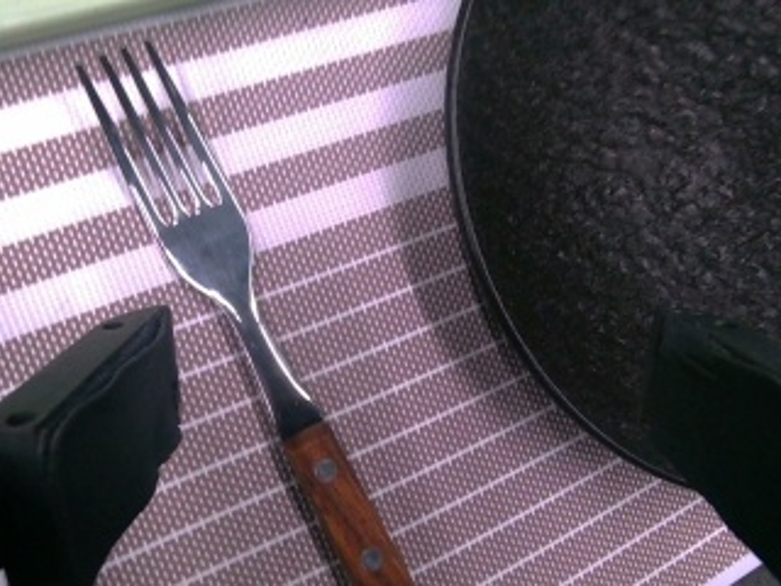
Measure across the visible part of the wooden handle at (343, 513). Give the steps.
Real size ~ 1.4 cm
Opposite edges: (323, 525), (367, 500)
Apparent size = sqrt((367 - 323)**2 + (525 - 500)**2) = 51 px
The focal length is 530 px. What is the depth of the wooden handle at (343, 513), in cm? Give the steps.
Distance = focal length * real size / apparent size = 530 * 1.4 / 51 = 14.5 cm
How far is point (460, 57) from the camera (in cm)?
13.9
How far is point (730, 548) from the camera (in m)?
0.177
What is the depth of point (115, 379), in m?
0.069
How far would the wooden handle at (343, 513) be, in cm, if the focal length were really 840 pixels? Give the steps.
Distance = focal length * real size / apparent size = 840 * 1.4 / 51 = 23.1 cm
